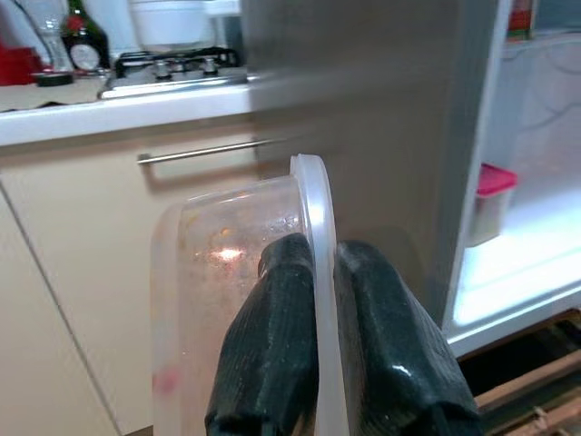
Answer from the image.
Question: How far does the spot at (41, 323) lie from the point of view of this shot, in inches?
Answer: Around 25.5 in

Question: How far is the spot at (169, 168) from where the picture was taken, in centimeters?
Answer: Around 60.0 cm

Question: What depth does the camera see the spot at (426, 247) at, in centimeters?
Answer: Around 24.8 cm

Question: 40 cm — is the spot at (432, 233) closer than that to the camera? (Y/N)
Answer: Y

